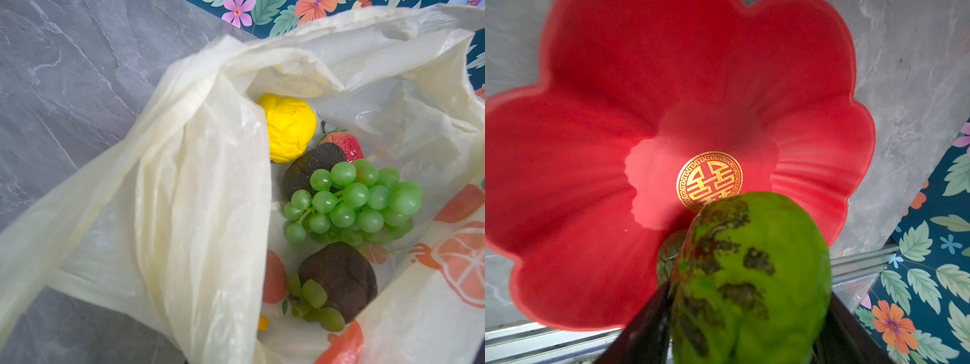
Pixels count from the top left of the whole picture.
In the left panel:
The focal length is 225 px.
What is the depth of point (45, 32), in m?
0.225
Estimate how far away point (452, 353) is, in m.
0.080
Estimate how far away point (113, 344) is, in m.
0.138
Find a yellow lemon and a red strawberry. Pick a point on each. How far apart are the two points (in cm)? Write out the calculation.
Yellow lemon: at (288, 127), depth ≈ 19.2 cm
Red strawberry: at (346, 145), depth ≈ 21.1 cm
Gap in the image plane ≈ 6.2 cm
Depth gap = 21.1 - 19.2 = 1.9 cm
Total distance = √(gap in the image plane² + depth gap²) = √(6.2² + 1.9²) = 6.5 cm
